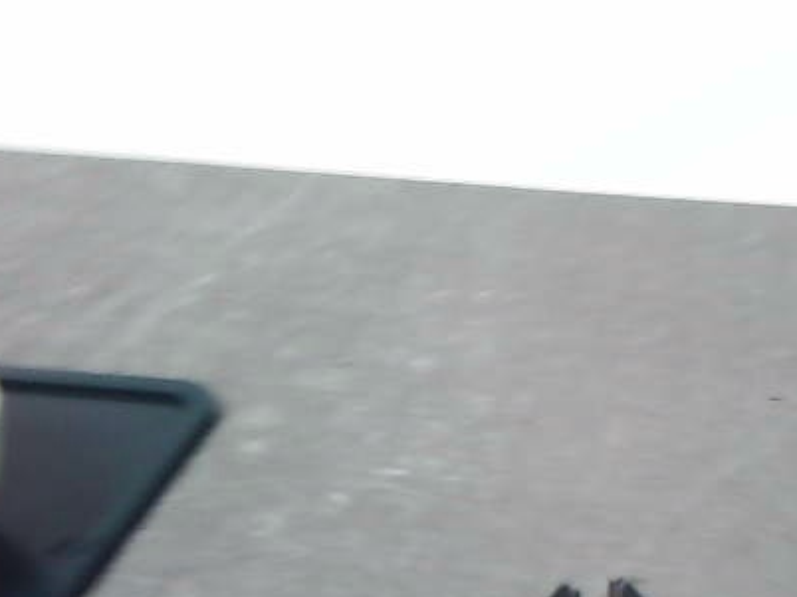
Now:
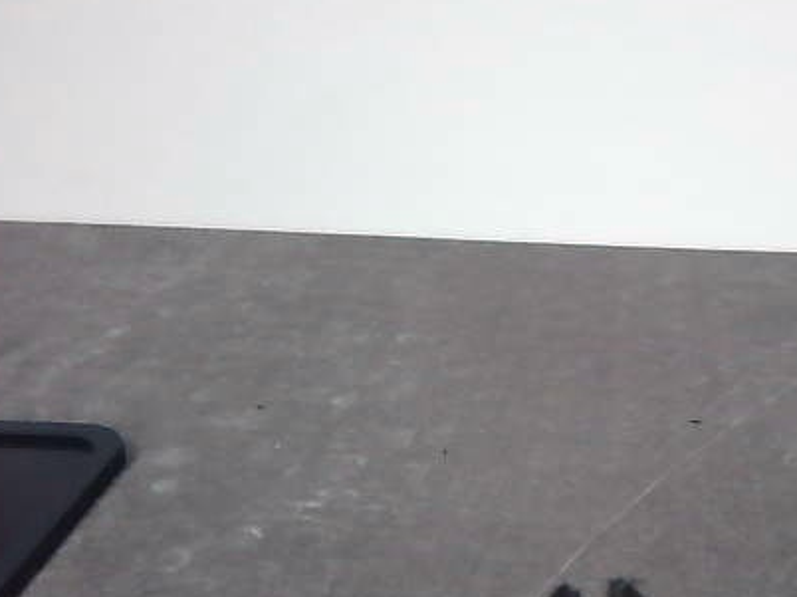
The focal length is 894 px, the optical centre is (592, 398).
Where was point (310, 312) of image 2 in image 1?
[390, 265]
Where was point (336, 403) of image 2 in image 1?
[416, 365]
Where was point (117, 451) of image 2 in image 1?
[209, 408]
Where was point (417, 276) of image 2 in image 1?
[494, 229]
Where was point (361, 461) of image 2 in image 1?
[441, 428]
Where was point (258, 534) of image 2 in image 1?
[344, 502]
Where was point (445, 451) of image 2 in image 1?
[522, 420]
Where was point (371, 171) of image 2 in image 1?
[451, 117]
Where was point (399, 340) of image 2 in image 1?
[477, 298]
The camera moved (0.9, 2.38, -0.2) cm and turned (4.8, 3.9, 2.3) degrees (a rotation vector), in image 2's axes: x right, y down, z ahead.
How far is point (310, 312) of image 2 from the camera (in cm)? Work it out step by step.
Same point in image 1: (390, 265)
Lens distortion: small
Corrected for the turn = (390, 265) rotated by (-4.8, -3.9, -2.3) degrees = (323, 349)
Disparity in y = 349 - 312 = 37 px
Pixels from centre = 349 - 398 = -49 px
Depth = (focal length * move down - pixels from centre * move ahead) / disparity = (894 * 2.38 - (-49) * (-0.2)) / 37 = (2127.72 - 9.8) / 37 = 2117.92 / 37 = 57.2 cm
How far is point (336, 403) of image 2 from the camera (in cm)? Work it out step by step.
Same point in image 1: (416, 365)
Lens distortion: small
Corrected for the turn = (416, 365) rotated by (-4.8, -3.9, -2.3) degrees = (352, 448)
Disparity in y = 448 - 403 = 45 px
Pixels from centre = 448 - 398 = 50 px
Depth = (focal length * move down - pixels from centre * move ahead) / disparity = (894 * 2.38 - 50 * (-0.2)) / 45 = (2127.72 - (-10)) / 45 = 2137.72 / 45 = 47.5 cm
